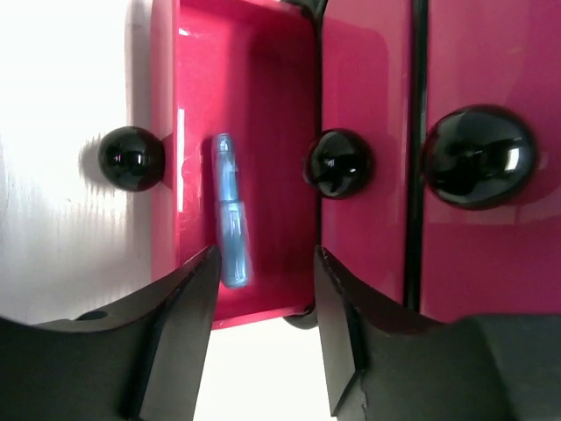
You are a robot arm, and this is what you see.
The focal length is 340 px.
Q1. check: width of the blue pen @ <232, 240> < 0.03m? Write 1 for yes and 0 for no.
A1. 1

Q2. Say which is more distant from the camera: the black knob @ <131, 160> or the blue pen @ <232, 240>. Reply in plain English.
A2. Depth comparison of the black knob @ <131, 160> and the blue pen @ <232, 240>: the farther is the blue pen.

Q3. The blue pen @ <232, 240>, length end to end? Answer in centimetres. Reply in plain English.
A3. The span of the blue pen @ <232, 240> along its longest direction is 8.9cm.

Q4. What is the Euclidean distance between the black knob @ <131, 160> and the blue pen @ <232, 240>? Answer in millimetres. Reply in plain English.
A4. The real-world distance between the black knob @ <131, 160> and the blue pen @ <232, 240> is approximately 71mm.

